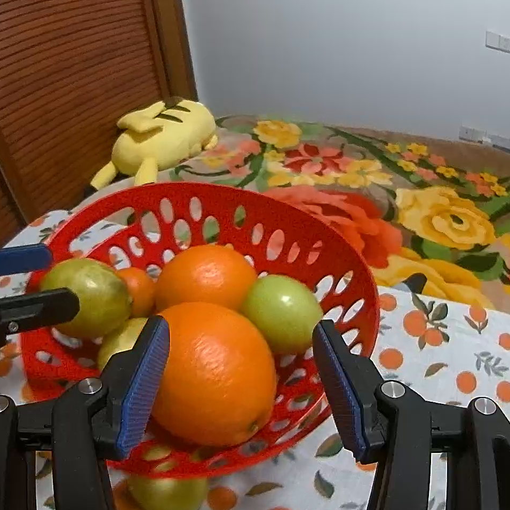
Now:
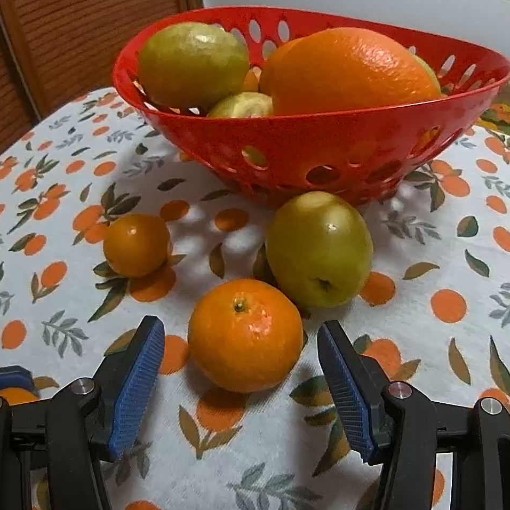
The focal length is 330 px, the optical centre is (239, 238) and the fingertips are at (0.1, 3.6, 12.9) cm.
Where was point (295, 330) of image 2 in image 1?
out of view
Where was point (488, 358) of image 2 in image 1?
out of view
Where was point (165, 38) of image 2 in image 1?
[59, 277]
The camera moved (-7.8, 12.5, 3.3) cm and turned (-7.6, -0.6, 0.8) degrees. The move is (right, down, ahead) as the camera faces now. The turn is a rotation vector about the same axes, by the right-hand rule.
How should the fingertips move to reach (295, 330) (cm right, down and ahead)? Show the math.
In image 1: out of view, so can't triangulate
Depth ~ 11.9 cm
Right of the camera = (x - centre x) * depth / focal length = (295 - 239) * 11.9 / 330 = 2.0 cm
Down from the camera = (y - centre y) * depth / focal length = (330 - 238) * 11.9 / 330 = 3.3 cm
From the fingertips = (right, down, depth) - fingertips = (2.0, 3.3, 11.9) - (0.1, 3.6, 12.9) = (1.9, -0.3, -1.0) cm
If I closed now, would that point be between the fingertips? yes
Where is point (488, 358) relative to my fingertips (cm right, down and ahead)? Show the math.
In image 1: out of view, so can't triangulate
Depth ~ 11.8 cm
Right of the camera ~ 12.1 cm
Down from the camera ~ 5.8 cm
From the fingertips = (right, down, depth) - fingertips = (12.1, 5.8, 11.8) - (0.1, 3.6, 12.9) = (12.0, 2.2, -1.1) cm
If I closed now, would that point be between the fingertips? no
